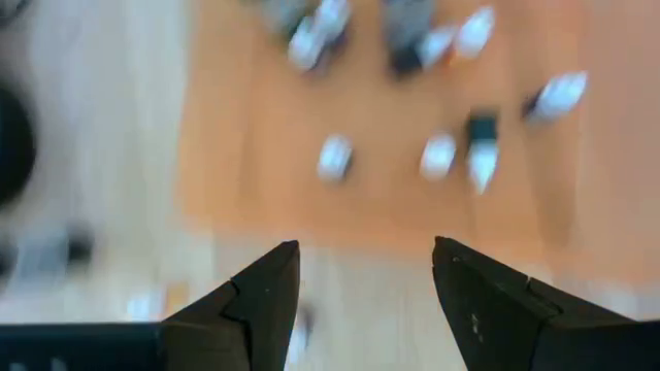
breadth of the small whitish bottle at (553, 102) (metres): 0.019
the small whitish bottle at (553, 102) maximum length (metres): 0.047
